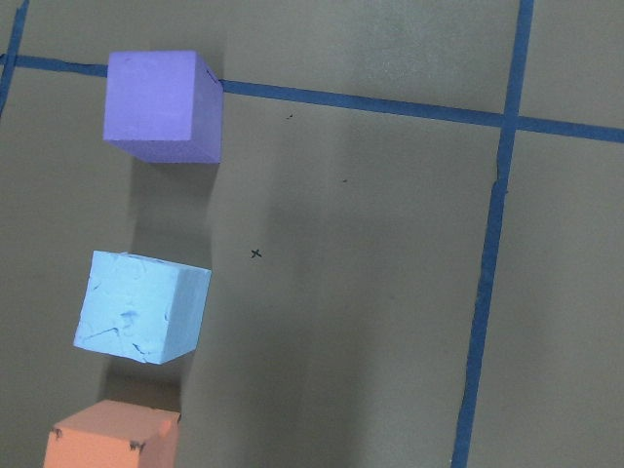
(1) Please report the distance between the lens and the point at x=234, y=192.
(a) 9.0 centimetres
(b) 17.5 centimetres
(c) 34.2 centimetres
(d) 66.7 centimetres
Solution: c
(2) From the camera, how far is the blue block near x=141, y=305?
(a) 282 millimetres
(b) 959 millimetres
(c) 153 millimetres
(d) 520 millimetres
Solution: a
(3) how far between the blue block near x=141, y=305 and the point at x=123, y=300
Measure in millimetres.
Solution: 13 millimetres
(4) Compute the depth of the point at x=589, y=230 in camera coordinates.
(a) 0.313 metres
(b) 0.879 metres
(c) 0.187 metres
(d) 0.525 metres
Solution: a
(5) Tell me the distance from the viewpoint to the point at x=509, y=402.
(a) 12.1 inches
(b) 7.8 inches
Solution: a
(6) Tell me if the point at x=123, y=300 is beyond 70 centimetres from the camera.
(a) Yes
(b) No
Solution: b
